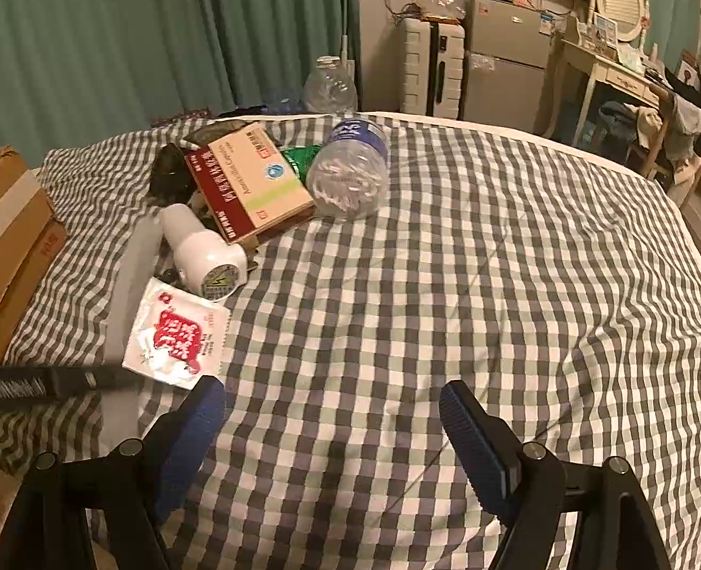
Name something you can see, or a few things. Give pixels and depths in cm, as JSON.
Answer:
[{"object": "white bottle", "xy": [202, 249], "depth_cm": 21.2}, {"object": "small fridge", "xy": [510, 57], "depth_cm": 107.5}, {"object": "red-and-white sachet", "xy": [175, 340], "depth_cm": 17.6}, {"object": "green packet", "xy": [301, 156], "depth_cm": 29.2}, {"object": "red-and-tan medicine box", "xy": [253, 180], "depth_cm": 24.4}, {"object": "checked cloth", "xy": [440, 281], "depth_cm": 23.2}]

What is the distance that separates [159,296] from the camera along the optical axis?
0.178m

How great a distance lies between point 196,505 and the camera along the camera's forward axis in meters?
0.141

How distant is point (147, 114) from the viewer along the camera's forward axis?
1111mm

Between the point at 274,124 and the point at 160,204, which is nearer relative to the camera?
the point at 160,204

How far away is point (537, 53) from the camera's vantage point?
103.4cm

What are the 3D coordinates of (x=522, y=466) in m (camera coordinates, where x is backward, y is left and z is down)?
(-0.066, -0.044, 0.045)

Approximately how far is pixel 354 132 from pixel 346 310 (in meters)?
0.146

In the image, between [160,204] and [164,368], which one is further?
[160,204]

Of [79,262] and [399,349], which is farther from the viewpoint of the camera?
[79,262]

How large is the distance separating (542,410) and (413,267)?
136 millimetres

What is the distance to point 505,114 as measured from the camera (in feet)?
4.292

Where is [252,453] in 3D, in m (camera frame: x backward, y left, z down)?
(-0.162, 0.054, 0.094)

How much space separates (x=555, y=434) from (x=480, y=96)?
152.8 centimetres

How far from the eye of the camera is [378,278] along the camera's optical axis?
9.29 inches

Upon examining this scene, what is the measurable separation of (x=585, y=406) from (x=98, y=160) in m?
0.624

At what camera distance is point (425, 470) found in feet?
0.519

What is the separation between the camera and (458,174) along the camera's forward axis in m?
0.293
